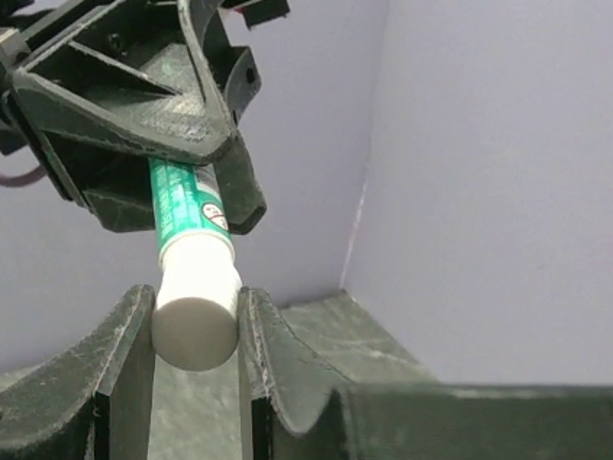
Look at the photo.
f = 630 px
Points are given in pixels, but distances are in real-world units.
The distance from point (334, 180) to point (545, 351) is 0.361 metres.
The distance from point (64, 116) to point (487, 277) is 0.633 metres.
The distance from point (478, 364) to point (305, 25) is 0.460 metres.
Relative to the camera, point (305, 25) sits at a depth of 0.773 metres.
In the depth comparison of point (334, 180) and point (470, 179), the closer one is point (470, 179).
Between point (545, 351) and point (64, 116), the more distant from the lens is point (545, 351).
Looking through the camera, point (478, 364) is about 0.785 metres away.
